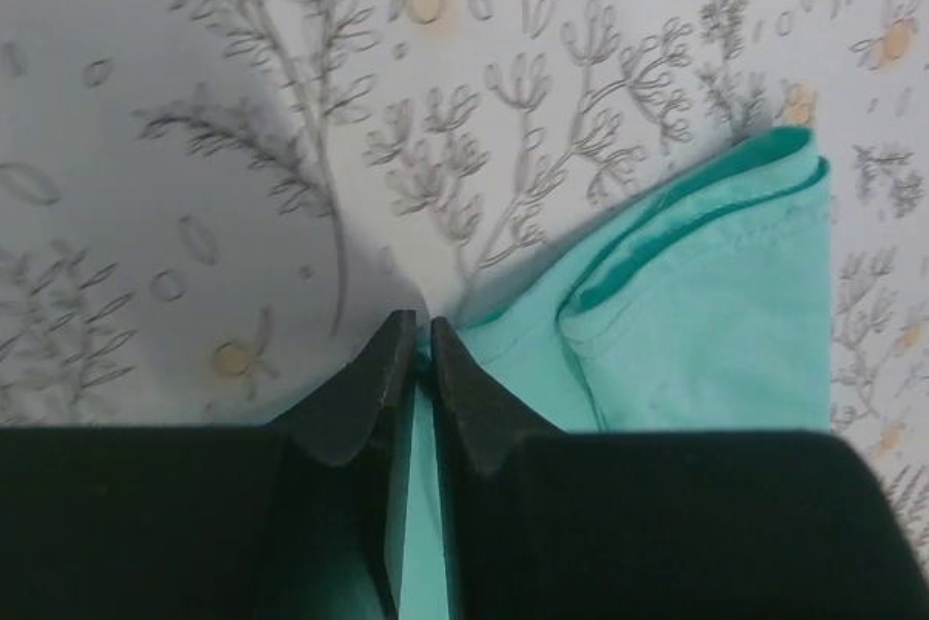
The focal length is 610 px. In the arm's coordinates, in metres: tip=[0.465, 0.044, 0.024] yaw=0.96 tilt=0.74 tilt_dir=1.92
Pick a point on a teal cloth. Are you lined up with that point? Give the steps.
Teal cloth: pixel (684, 318)
Where the gripper would land if lowered vertically: (411, 322)
Gap right in the picture ≈ 0.092 m
Gap up in the picture ≈ -0.013 m
Picture right, in the arm's axes = (cos(yaw), sin(yaw)) = (cos(0.96), sin(0.96)) = (0.574, 0.819)
Picture up, in the arm's axes = (-sin(yaw), cos(yaw)) = (-0.819, 0.574)
Move = gap right × picture right + gap up × picture up = 0.092 × (0.574, 0.819) + (-0.013) × (-0.819, 0.574) = (0.063, 0.068) m
New position = tip + move = (0.465, 0.044) + (0.063, 0.068) = (0.528, 0.112) m
Distance to move = √(0.063² + 0.068²) = 0.093 m
Lined up (within 0.02 m)? 0.093 ≥ 0.02, so no
